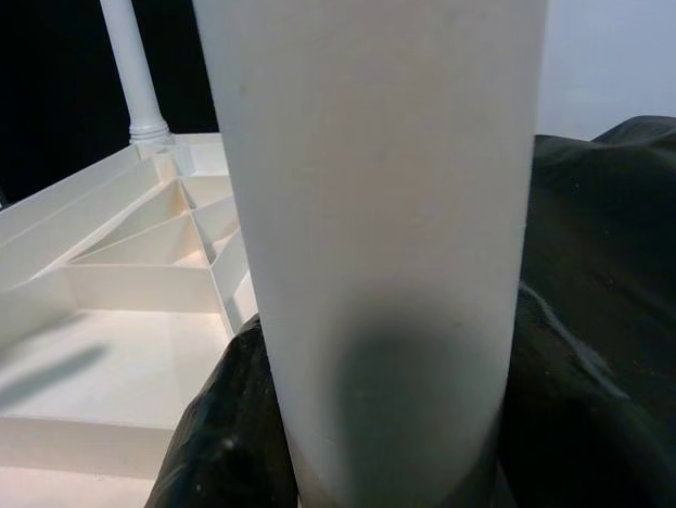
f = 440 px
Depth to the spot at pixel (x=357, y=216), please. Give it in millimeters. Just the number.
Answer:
51
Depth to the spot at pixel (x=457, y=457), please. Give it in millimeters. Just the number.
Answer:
60
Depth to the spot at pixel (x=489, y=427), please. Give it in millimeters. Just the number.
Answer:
63
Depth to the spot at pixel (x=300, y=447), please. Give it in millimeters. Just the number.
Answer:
65
